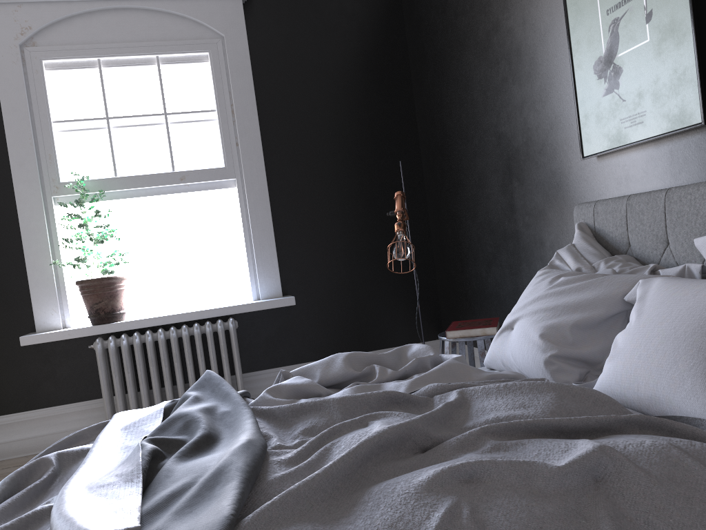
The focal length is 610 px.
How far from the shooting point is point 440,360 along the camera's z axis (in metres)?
2.42

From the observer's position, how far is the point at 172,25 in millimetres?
4767

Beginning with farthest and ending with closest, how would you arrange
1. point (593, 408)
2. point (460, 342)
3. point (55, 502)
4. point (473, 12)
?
point (473, 12)
point (460, 342)
point (593, 408)
point (55, 502)

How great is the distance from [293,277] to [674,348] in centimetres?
369

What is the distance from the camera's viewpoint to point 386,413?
183cm

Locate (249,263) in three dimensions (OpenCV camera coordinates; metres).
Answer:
(-0.83, -0.11, 4.92)

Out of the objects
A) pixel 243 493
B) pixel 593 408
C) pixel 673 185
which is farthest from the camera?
pixel 673 185

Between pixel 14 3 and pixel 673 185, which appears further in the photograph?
pixel 14 3

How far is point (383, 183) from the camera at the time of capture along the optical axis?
5295 millimetres

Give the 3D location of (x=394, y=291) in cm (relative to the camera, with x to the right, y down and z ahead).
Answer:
(36, 12, 533)

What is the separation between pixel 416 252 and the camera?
5373 millimetres

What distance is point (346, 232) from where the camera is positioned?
5220 mm

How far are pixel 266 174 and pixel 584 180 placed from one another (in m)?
2.68

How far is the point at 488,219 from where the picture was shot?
4.32 meters

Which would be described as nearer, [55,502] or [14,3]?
[55,502]

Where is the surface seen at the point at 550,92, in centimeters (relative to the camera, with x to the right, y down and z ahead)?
(110, -103, 340)

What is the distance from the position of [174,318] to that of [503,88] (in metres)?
2.84

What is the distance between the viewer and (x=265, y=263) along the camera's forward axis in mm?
4918

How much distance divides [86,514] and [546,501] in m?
0.95

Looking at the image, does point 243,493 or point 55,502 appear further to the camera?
point 55,502

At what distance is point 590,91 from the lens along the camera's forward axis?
2992 millimetres

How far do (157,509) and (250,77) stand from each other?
13.5 ft

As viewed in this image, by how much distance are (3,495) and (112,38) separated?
3901mm
